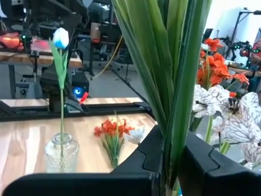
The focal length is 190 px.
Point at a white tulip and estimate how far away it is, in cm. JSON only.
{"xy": [60, 37], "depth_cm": 41.5}
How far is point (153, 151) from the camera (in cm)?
7.3
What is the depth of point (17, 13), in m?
0.356
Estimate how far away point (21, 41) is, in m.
1.495
